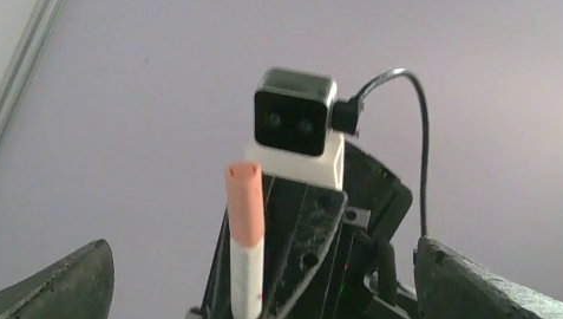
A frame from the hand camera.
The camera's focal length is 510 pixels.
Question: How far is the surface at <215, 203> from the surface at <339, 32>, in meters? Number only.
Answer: 0.336

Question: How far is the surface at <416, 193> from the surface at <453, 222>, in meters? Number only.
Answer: 0.072

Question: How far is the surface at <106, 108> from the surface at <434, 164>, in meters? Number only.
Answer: 0.539

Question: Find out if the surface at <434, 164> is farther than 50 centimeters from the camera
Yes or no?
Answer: Yes

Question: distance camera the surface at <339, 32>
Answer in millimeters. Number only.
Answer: 810

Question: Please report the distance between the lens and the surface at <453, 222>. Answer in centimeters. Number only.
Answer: 78.1

